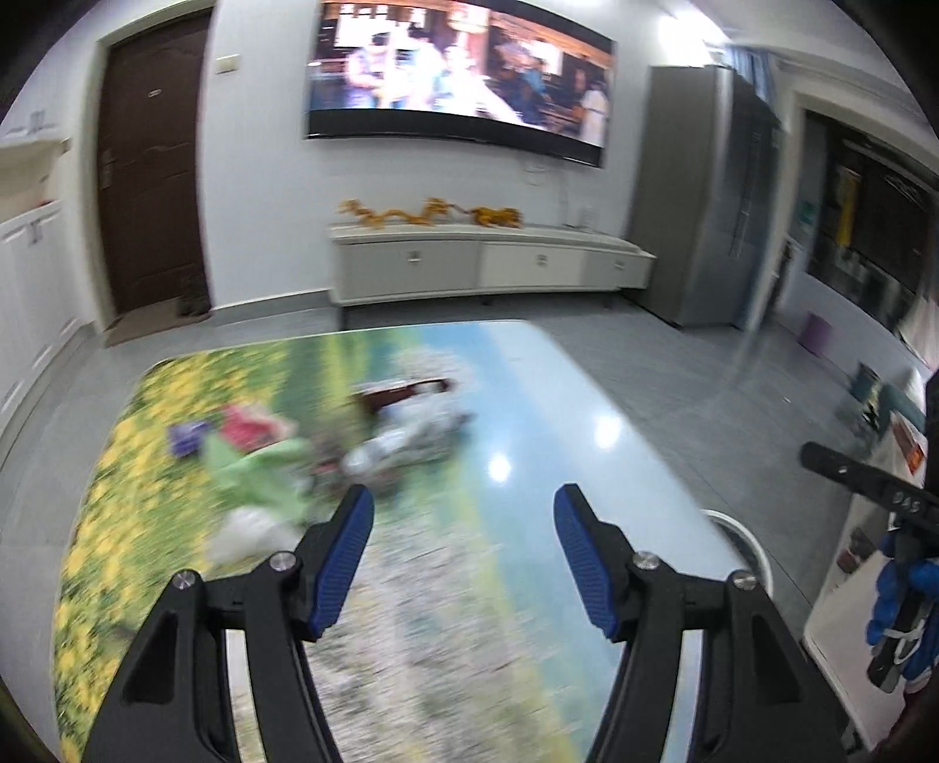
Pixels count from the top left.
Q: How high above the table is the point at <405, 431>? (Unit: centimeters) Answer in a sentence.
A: The point at <405, 431> is 3.5 centimeters above the table.
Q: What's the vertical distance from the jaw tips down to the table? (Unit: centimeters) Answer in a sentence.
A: The fingertips are 12.2 centimeters off the table.
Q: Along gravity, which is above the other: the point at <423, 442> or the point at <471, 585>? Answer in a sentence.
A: Of the point at <423, 442> and the point at <471, 585>, the point at <423, 442> is higher.
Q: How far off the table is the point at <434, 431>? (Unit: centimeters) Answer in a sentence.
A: Measured up from the table, the point at <434, 431> is at 3.2 centimeters.
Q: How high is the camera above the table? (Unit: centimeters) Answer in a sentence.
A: The camera is 22.8 centimeters above the table.
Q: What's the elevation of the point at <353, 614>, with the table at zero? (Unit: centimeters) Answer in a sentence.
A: Relative to the table, the height of the point at <353, 614> is 0.0 centimeters.
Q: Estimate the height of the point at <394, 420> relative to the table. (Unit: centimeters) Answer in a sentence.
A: Measured up from the table, the point at <394, 420> is at 3.5 centimeters.
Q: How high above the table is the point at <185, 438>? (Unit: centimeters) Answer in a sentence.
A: Relative to the table, the height of the point at <185, 438> is 1.9 centimeters.
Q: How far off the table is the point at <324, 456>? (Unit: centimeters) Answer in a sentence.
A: Relative to the table, the height of the point at <324, 456> is 2.4 centimeters.
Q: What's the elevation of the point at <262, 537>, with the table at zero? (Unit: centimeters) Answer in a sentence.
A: The point at <262, 537> is 2.4 centimeters above the table.
